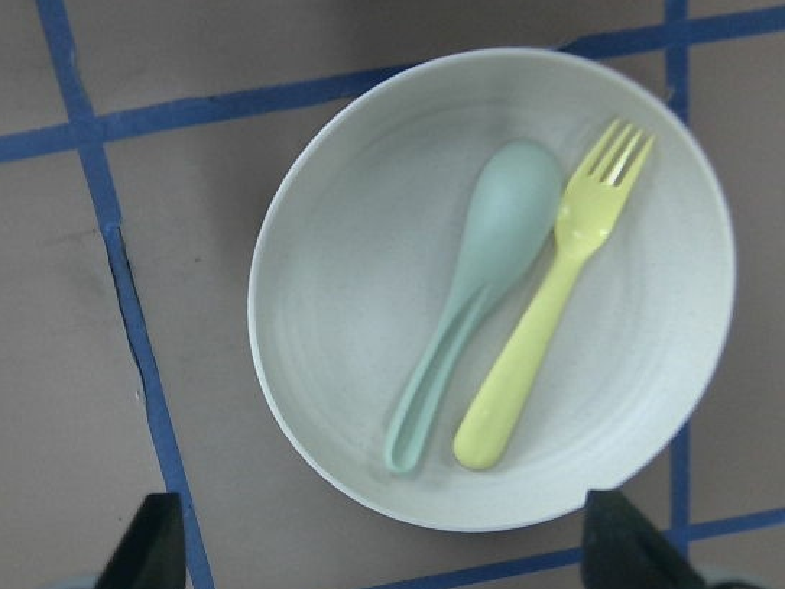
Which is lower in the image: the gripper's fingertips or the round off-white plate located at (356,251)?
the gripper's fingertips

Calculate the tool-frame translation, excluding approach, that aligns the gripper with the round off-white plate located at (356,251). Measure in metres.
left: 0.005 metres and up: 0.050 metres

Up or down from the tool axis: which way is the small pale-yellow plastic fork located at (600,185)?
up

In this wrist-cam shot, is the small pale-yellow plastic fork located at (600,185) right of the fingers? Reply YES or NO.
YES

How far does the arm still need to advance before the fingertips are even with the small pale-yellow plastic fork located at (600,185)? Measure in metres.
0.138 metres

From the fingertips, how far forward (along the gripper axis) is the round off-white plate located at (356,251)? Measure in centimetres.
14.0 centimetres

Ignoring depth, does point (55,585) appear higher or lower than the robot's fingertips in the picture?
lower

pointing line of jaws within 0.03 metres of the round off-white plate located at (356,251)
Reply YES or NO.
NO

